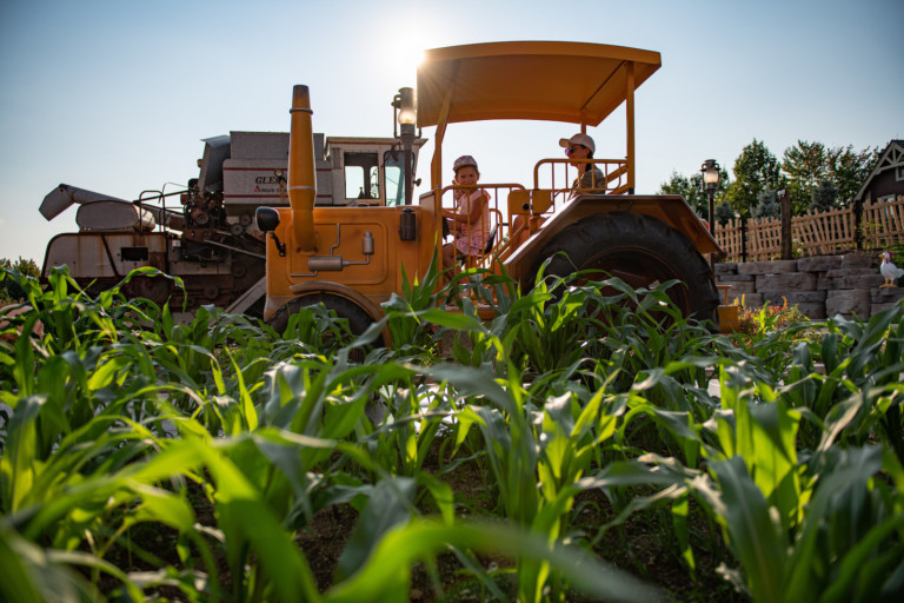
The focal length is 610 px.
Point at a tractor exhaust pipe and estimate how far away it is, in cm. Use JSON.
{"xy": [301, 170], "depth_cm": 479.9}
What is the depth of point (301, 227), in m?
5.072
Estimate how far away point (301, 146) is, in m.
4.709
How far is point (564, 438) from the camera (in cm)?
183.7
